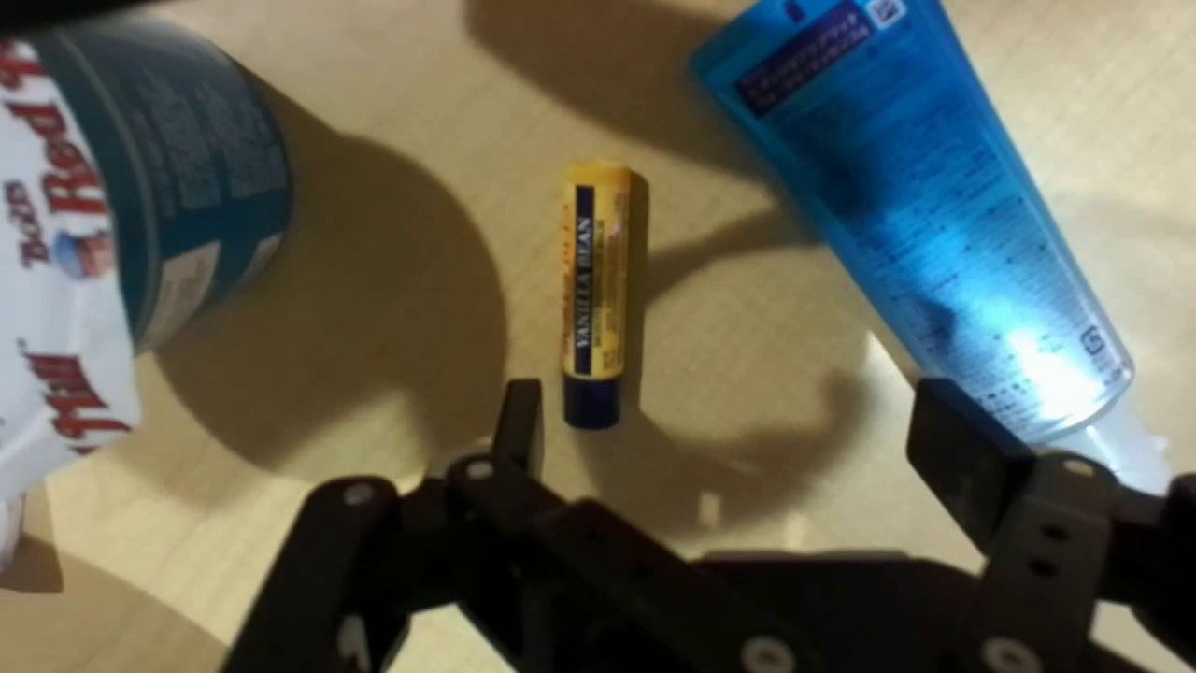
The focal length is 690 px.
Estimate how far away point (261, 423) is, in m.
0.20
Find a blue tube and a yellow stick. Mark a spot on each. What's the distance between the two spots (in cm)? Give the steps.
Blue tube: at (920, 219), depth ≈ 15.5 cm
Yellow stick: at (595, 289), depth ≈ 16.5 cm
Gap across the image ≈ 7.5 cm
Depth gap = 16.5 - 15.5 = 1.0 cm
Distance = √(gap across the image² + depth gap²) = √(7.5² + 1.0²) = 7.6 cm
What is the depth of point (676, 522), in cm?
20.4
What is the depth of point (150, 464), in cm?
20.2
